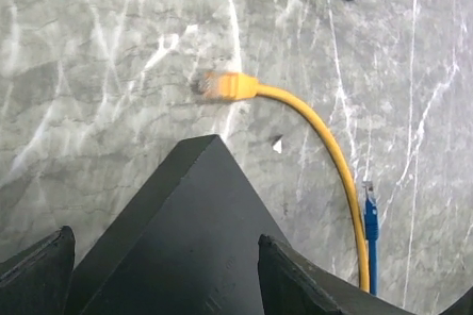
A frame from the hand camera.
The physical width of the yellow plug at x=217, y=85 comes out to 1.3 cm.
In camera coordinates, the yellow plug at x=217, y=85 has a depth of 21.2 cm.
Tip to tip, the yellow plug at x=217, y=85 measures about 3.2 cm.
